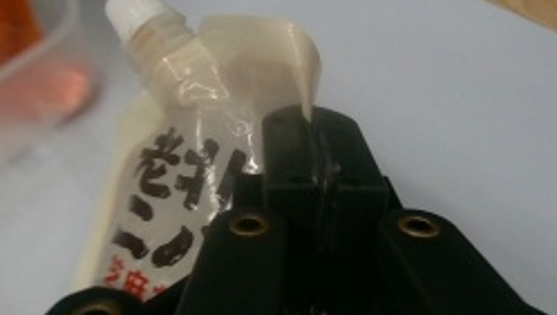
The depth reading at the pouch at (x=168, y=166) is 0.127 meters.
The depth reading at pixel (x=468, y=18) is 0.253 meters.
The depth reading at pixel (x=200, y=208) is 0.116 meters.
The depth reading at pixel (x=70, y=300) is 0.062 meters.
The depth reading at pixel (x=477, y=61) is 0.237 meters.
